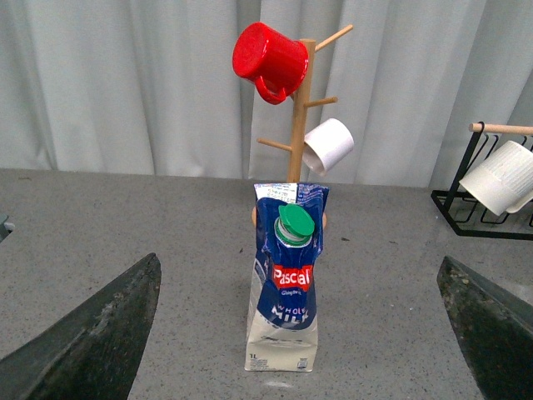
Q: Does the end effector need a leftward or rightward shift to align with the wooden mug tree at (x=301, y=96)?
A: Right
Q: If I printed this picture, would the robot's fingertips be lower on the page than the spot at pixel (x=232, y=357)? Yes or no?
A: No
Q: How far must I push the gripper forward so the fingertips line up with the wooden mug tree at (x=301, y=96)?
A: 391 mm
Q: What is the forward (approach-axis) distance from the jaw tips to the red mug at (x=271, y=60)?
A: 333 mm
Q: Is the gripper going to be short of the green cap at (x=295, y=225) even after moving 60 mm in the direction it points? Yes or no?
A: Yes
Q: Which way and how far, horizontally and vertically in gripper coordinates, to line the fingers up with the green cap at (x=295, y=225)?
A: Right 12 mm and down 75 mm
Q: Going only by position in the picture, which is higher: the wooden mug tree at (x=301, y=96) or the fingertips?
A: The wooden mug tree at (x=301, y=96)
